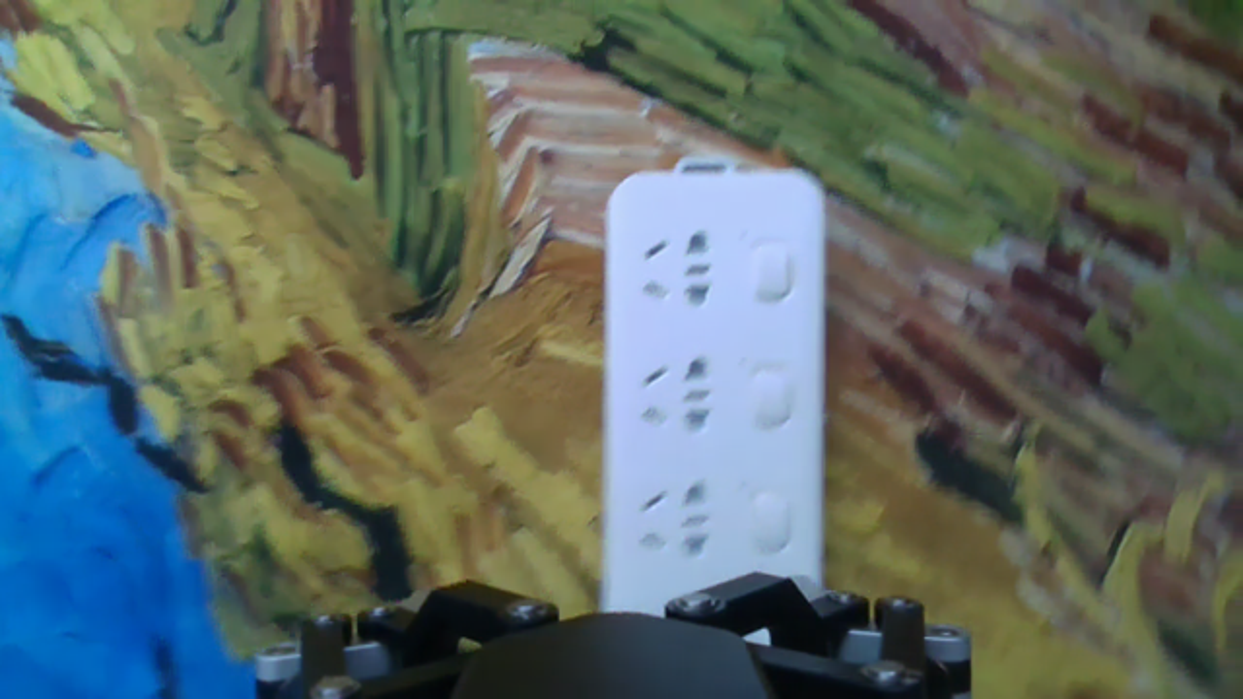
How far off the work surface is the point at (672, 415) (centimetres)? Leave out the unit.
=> 2.9
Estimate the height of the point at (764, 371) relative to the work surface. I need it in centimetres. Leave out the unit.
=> 2.9
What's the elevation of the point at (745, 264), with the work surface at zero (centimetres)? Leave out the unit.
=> 2.9
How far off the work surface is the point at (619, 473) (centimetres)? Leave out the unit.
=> 2.8
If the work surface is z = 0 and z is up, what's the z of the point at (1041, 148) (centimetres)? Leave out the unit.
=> 0.0
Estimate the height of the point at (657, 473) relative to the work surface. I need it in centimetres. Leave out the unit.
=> 2.9
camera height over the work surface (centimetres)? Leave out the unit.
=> 31.8
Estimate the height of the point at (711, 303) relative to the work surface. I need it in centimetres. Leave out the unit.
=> 2.9
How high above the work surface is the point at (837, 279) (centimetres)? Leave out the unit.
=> 0.0
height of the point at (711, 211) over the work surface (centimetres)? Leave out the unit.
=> 2.9
